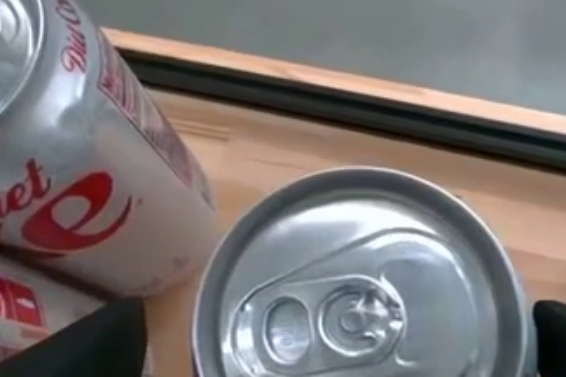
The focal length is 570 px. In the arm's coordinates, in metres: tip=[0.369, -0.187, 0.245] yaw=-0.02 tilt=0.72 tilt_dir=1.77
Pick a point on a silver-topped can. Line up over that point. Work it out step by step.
Silver-topped can: at (358, 337)
Going straight down, the gripper lands at: (353, 321)
Offset right in the image: about 0.002 m
Offset up in the image: about -0.004 m
Image right, in the arm's axes = (cos(yaw), sin(yaw)) = (cos(-0.02), sin(-0.02)) = (1.000, -0.020)
Image up, in the arm's axes = (-sin(yaw), cos(yaw)) = (0.020, 1.000)
Move = offset right * image right + offset up * image up = 0.002 * (1.000, -0.020) + (-0.004) * (0.020, 1.000) = (0.002, -0.004) m
New position = tip + move = (0.369, -0.187) + (0.002, -0.004) = (0.371, -0.191) m
Length of the move = sqrt(0.002^2 + (-0.004)^2) = 0.004 m
Already lined up (within 0.02 m)? 0.004 < 0.02, so yes
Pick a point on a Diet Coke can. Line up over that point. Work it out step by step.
Diet Coke can: at (18, 126)
Going straight down, the gripper lands at: (353, 321)
Offset right in the image: about -0.067 m
Offset up in the image: about 0.041 m
Image right, in the arm's axes = (cos(yaw), sin(yaw)) = (cos(-0.02), sin(-0.02)) = (1.000, -0.020)
Image up, in the arm's axes = (-sin(yaw), cos(yaw)) = (0.020, 1.000)
Move = offset right * image right + offset up * image up = -0.067 * (1.000, -0.020) + 0.041 * (0.020, 1.000) = (-0.066, 0.042) m
New position = tip + move = (0.369, -0.187) + (-0.066, 0.042) = (0.303, -0.145) m
Length of the move = sqrt((-0.066)^2 + 0.042^2) = 0.078 m
Already lined up (within 0.02 m)? 0.078 >= 0.02, so no
